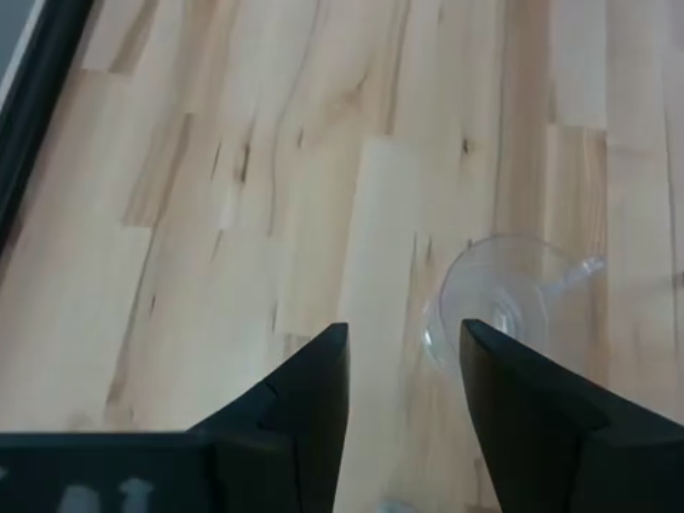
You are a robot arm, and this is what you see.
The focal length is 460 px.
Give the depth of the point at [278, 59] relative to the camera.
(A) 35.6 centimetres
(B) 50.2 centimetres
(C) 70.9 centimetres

(A)

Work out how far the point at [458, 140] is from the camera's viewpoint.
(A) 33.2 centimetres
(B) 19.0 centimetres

(A)

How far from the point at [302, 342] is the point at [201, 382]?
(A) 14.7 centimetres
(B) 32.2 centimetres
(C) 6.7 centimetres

(C)

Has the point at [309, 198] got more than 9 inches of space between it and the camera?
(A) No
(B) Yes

(B)

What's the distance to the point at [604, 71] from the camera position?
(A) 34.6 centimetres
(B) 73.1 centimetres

(A)

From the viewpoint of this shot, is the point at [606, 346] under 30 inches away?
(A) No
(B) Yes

(B)

